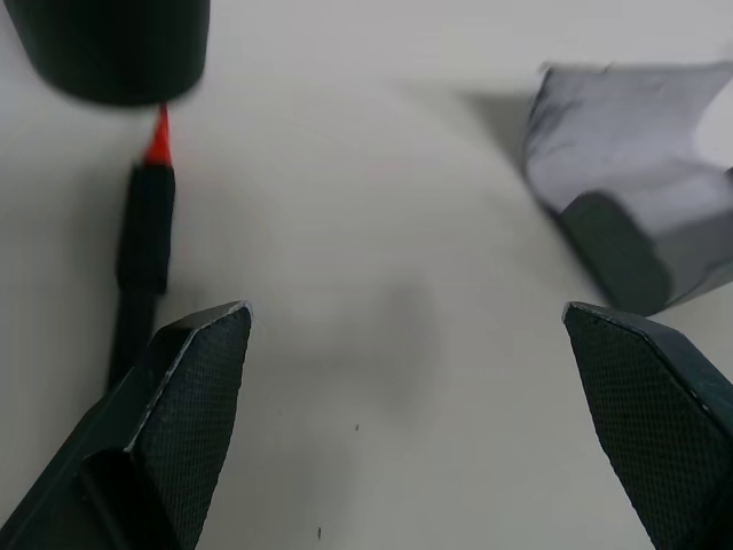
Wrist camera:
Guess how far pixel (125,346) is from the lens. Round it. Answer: 12 cm
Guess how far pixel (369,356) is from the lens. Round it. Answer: 14 cm
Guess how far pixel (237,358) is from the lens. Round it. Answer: 9 cm
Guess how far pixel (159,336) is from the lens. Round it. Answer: 7 cm
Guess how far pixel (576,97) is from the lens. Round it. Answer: 22 cm
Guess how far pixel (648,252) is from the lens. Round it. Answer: 18 cm
